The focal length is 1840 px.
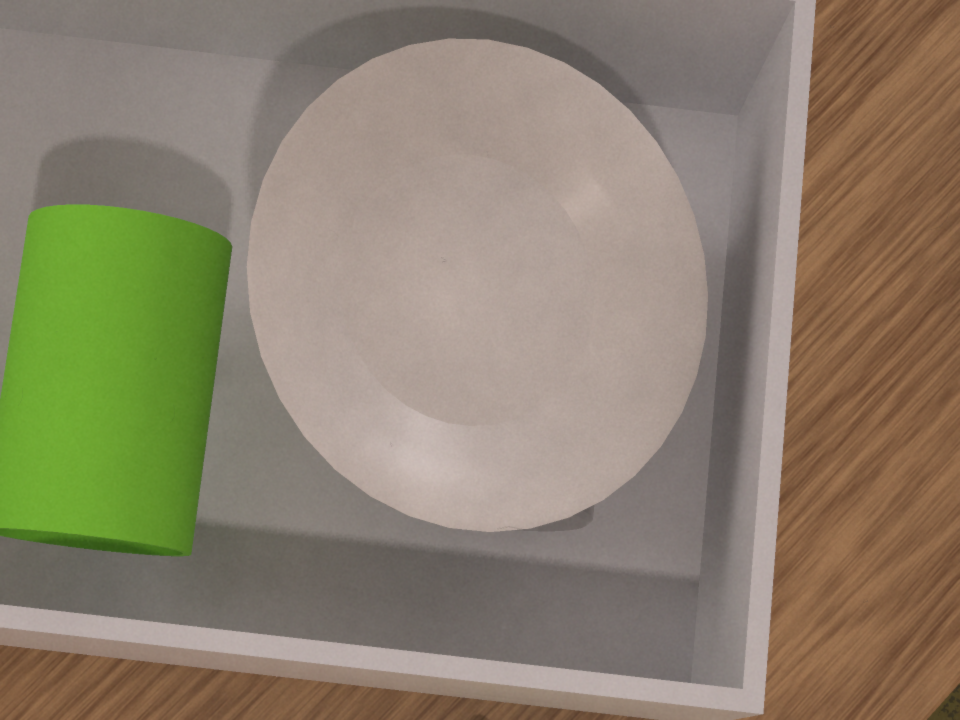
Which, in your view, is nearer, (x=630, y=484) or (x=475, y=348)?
(x=475, y=348)

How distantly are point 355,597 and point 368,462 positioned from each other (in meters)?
0.128

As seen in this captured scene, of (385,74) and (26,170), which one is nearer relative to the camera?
(385,74)

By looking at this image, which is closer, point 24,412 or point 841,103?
point 24,412

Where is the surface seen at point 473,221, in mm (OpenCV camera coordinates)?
(-2, -49, 650)

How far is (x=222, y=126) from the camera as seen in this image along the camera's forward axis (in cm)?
76.4

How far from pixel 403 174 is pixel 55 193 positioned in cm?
18.6

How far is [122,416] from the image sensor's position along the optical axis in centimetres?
62.7

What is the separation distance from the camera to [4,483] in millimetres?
629

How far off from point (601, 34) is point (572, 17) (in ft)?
0.058

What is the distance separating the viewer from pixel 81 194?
75.5cm

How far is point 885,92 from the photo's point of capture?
783 millimetres

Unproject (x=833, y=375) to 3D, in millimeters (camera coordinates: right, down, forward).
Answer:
(145, 6, 754)

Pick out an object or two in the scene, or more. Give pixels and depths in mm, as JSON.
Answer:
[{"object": "plate", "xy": [477, 285], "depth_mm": 648}]

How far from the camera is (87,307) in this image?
2.071 ft

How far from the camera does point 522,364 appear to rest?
2.136 feet

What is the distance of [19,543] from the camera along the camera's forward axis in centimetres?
72.3

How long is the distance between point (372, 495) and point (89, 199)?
0.733ft
